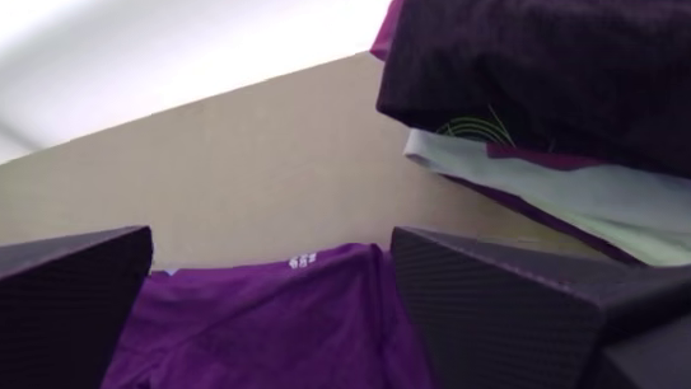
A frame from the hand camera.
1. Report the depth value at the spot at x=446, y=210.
356mm
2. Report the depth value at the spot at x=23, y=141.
644mm
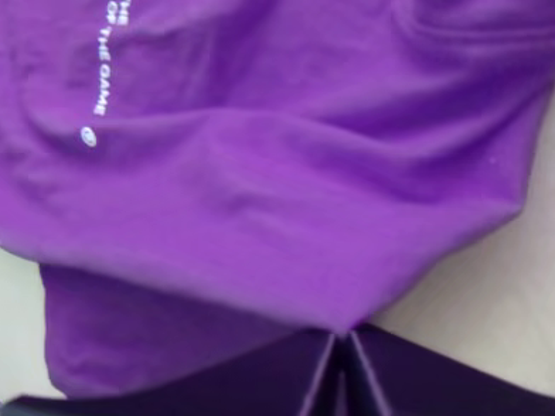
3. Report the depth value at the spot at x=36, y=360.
314mm
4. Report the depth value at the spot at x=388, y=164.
141mm
